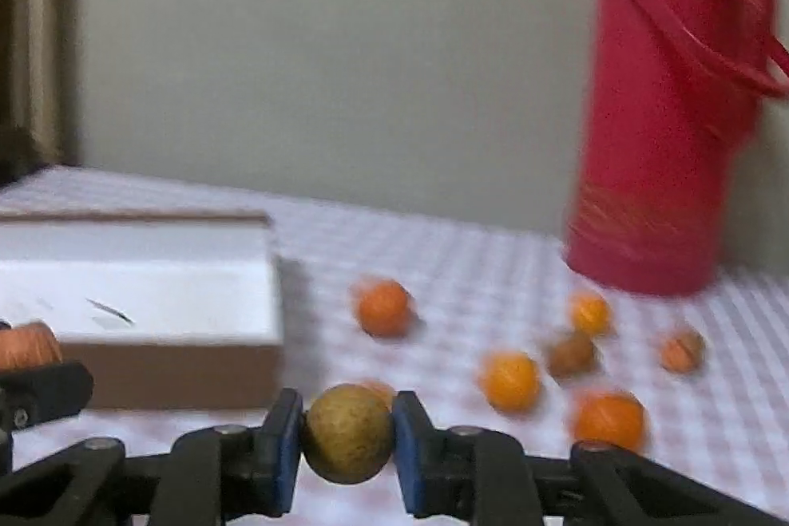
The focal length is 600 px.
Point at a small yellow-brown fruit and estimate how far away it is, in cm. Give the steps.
Position in the image: (346, 440)
Edge pixels: (347, 384), (347, 484)
Size in pixels = 484 − 384 = 100 px
Actual size ≈ 2.2 cm
Depth = focal length × actual size ÷ size in pixels = 600 × 2.2 ÷ 100 = 13.2 cm
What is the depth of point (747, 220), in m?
0.55
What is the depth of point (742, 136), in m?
0.39
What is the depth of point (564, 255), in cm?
54.5
